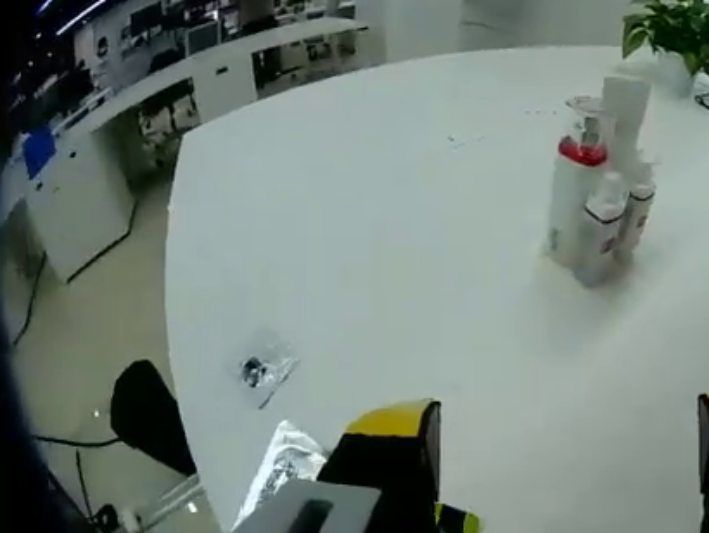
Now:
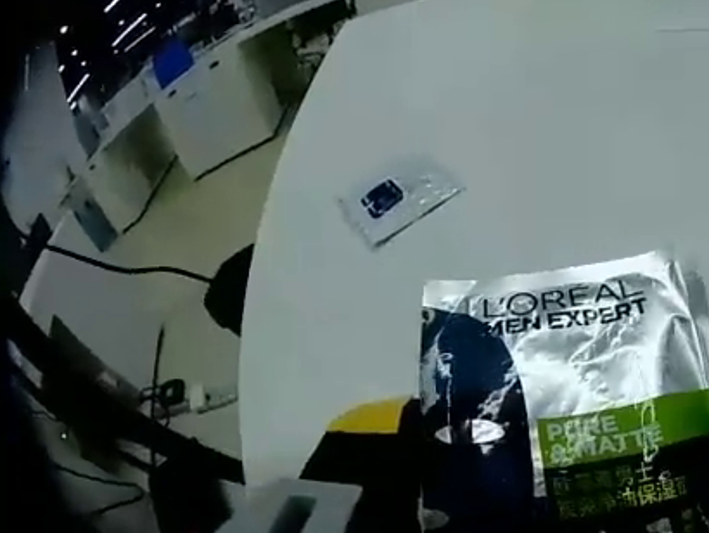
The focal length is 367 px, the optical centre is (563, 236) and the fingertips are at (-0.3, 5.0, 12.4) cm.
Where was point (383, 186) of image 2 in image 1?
[251, 361]
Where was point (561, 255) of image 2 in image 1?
[365, 398]
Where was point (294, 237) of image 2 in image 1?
[208, 402]
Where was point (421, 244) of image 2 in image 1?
[285, 406]
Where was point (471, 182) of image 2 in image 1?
[306, 349]
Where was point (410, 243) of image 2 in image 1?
[278, 406]
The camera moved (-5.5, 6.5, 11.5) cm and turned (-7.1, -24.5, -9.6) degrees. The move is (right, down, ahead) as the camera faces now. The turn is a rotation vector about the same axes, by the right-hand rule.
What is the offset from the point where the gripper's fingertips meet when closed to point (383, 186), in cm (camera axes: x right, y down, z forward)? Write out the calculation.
Same point in image 1: (251, 361)
Lens distortion: too large to triangulate
Depth ≈ 19.7 cm
Right of the camera ≈ -10.7 cm
Down from the camera ≈ -3.0 cm
From the fingertips = (right, down, depth) − fingertips = (-10.7, -3.0, 19.7) − (-0.3, 5.0, 12.4) = (-10.4, -8.0, 7.3) cm
Would the fingertips close on that exact spot? no
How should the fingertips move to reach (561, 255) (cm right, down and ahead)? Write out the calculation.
Same point in image 1: (365, 398)
Lens distortion: too large to triangulate
Depth ≈ 16.1 cm
Right of the camera = (x − centre x) × depth / focal length = (561 − 563) × 16.1 / 367 = -0.1 cm
Down from the camera = (y − centre y) × depth / focal length = (255 − 236) × 16.1 / 367 = 0.8 cm
From the fingertips = (right, down, depth) − fingertips = (-0.1, 0.8, 16.1) − (-0.3, 5.0, 12.4) = (0.2, -4.2, 3.7) cm
Would the fingertips close on that exact spot? no
